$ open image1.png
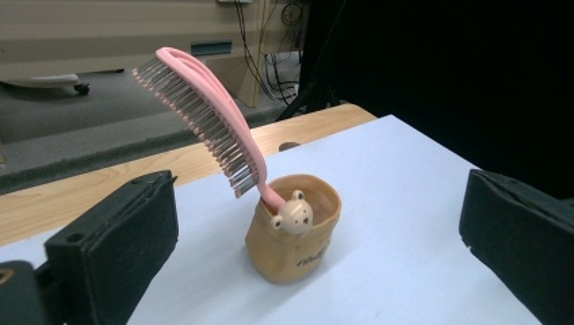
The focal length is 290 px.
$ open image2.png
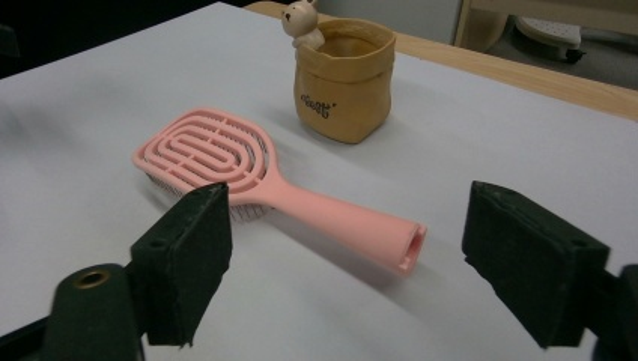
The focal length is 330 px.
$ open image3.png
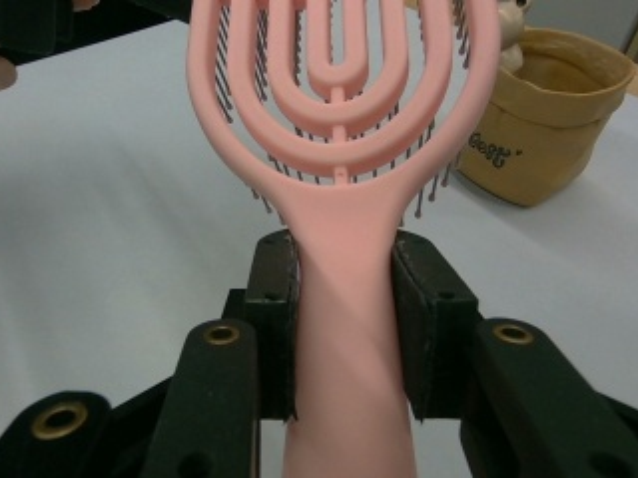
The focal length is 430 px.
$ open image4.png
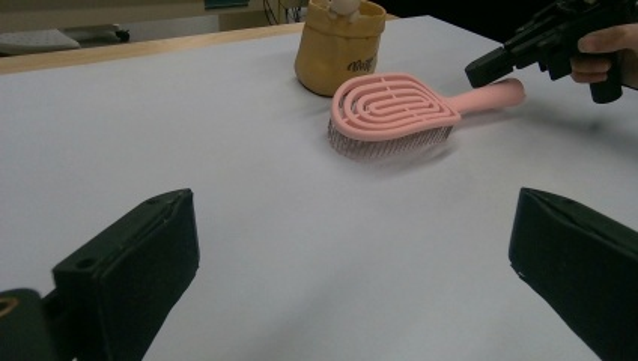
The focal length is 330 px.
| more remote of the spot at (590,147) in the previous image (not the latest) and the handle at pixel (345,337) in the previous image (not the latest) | the spot at (590,147) in the previous image (not the latest) |
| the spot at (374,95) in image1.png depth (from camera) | 1.39m |
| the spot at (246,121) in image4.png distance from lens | 0.28m |
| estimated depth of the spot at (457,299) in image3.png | 0.07m |
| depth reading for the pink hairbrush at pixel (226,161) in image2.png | 0.23m |
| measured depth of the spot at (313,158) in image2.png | 0.27m |
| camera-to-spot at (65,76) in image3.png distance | 0.42m |
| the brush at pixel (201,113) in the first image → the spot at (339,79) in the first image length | 1.50m |
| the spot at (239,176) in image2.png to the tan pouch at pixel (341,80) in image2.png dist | 0.10m |
